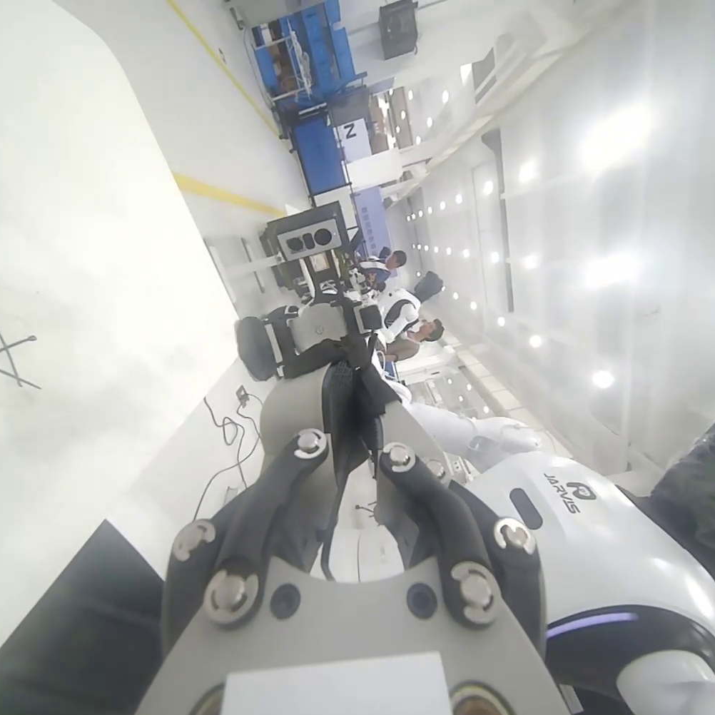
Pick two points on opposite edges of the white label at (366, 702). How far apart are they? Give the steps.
True size ~ 3.4 cm
Edge pixels: (221, 702), (449, 702)
Size in the image = 449 - 221 = 228 px
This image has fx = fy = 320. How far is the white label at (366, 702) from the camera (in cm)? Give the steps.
Distance = focal length * true size / size in the image = 320 * 3.4 / 228 = 4.8 cm
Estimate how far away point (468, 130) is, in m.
5.42
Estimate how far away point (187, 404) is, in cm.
52.9
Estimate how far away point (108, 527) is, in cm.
66.6
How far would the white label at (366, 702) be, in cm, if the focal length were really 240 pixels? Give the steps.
Distance = focal length * true size / size in the image = 240 * 3.4 / 228 = 3.6 cm
